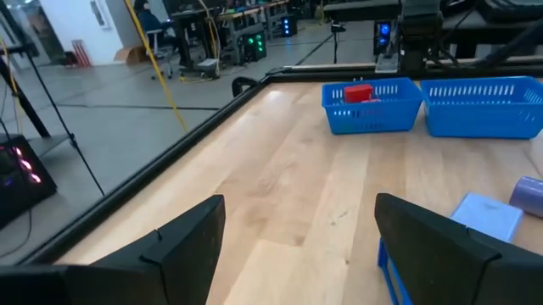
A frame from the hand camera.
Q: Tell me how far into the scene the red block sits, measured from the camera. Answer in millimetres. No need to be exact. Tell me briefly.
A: Approximately 464 mm.
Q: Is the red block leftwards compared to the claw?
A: No.
